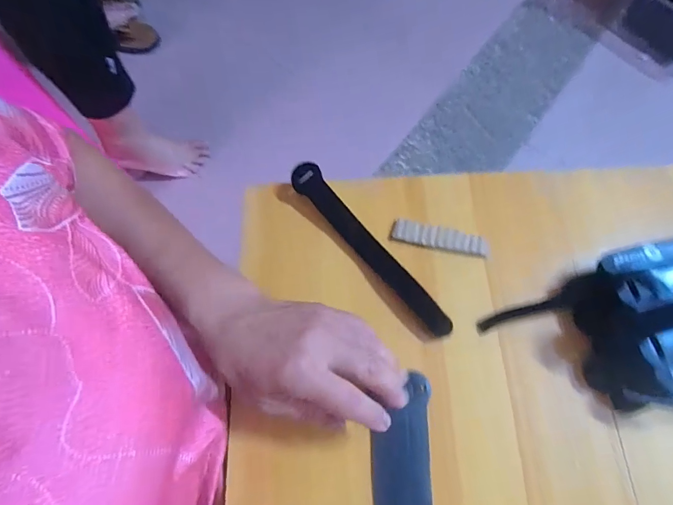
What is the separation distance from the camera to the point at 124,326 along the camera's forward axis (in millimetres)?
218

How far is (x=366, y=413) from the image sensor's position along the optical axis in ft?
0.862

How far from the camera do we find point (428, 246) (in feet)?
1.174

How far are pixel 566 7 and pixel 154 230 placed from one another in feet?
4.099

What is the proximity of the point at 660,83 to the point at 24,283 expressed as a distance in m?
1.400

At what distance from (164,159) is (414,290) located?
78.9 cm

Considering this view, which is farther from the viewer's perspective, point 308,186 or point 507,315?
point 308,186

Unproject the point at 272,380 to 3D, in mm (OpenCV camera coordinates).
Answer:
(-38, 78, 254)

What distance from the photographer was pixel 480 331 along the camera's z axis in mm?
330

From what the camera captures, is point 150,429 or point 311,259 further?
point 311,259

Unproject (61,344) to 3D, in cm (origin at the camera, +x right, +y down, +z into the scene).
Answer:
(-12.1, 4.1, 19.4)

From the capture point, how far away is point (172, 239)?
0.316 meters

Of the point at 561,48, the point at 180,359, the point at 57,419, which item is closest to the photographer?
the point at 57,419

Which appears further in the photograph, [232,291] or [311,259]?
[311,259]

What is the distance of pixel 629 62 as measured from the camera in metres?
1.003

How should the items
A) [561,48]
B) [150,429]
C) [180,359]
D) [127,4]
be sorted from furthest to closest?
[127,4], [561,48], [180,359], [150,429]

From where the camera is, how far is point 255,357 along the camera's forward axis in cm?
25.9

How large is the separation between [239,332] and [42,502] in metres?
0.119

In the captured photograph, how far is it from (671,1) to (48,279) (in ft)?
4.677

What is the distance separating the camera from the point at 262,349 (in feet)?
0.855

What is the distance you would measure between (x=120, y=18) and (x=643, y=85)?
1.390 m

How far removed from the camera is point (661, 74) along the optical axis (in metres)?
1.021

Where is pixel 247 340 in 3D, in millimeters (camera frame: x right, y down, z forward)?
(-55, 56, 267)
